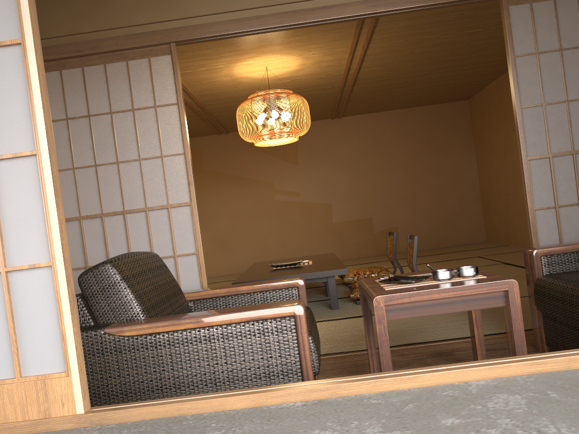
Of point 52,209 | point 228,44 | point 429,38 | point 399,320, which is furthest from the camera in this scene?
point 429,38

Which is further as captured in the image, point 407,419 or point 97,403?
point 97,403

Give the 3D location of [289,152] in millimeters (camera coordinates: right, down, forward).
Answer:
(-5, -1308, 8834)

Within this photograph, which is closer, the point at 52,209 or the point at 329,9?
the point at 52,209

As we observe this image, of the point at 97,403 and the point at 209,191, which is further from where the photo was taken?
the point at 209,191

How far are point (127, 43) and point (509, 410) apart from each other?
8.98ft

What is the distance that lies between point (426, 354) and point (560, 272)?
0.80 metres

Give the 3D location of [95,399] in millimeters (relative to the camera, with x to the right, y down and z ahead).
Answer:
(-688, 614, 1781)

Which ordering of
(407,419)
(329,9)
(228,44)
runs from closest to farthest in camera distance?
(407,419)
(329,9)
(228,44)

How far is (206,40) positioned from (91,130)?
2.80ft

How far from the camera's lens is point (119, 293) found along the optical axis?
6.23 feet

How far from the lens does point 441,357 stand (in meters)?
2.65

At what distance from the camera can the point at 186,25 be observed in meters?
2.97

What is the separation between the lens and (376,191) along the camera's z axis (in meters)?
8.80

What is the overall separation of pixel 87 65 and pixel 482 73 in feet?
18.7

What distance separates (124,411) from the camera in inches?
49.8

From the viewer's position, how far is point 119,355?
5.83 ft

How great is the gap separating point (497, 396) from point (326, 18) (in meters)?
2.36

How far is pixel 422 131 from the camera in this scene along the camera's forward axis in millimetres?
8756

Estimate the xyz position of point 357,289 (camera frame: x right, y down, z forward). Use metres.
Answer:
(0.61, 0.56, 4.49)

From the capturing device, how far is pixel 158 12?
2.97 m

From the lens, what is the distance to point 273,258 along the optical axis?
29.1 ft

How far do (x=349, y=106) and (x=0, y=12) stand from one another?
576cm
